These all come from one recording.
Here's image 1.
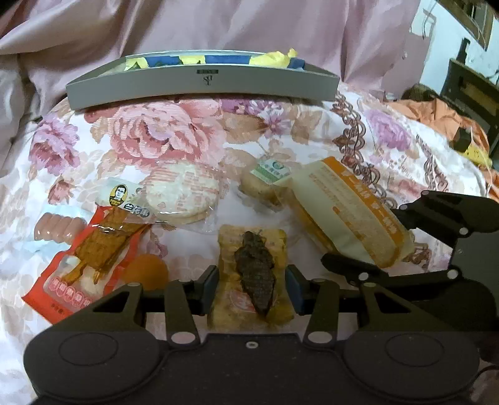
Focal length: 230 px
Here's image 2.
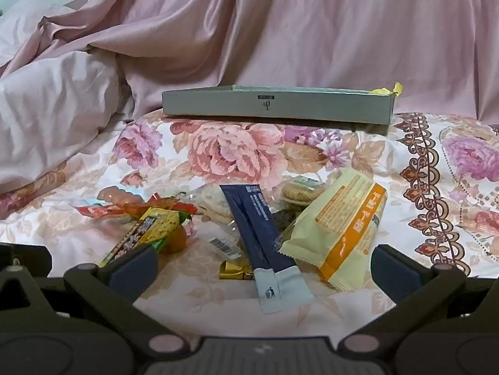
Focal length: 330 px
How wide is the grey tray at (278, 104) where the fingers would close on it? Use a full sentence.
The true width of the grey tray at (278, 104) is 4.2 cm.
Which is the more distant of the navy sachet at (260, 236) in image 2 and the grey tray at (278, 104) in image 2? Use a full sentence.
Seen from the camera, of the navy sachet at (260, 236) in image 2 and the grey tray at (278, 104) in image 2 the further one is the grey tray.
